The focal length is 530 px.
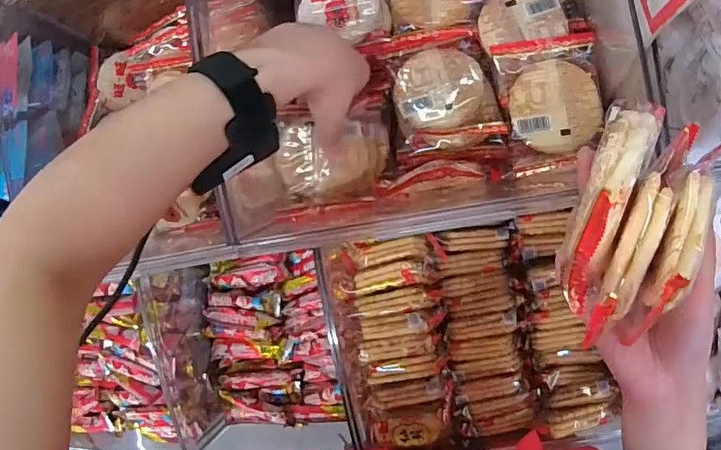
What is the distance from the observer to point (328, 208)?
17.14 inches

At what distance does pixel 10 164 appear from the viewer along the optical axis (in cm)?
42.6

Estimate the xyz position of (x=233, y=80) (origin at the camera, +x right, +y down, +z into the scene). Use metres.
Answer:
(-0.069, -0.078, 0.271)

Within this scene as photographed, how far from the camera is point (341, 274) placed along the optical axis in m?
0.60

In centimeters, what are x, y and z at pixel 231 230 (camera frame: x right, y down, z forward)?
(-9.3, 0.3, 37.2)

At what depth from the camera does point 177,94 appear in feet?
0.83

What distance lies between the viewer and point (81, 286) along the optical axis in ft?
0.75

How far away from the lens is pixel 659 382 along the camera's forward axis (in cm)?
24.7

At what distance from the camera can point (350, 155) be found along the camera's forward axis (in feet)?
1.41

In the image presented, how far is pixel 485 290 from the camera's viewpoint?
0.55 m

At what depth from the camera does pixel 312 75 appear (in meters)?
0.32

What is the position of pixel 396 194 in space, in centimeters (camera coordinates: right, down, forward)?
(2.9, -2.5, 43.2)
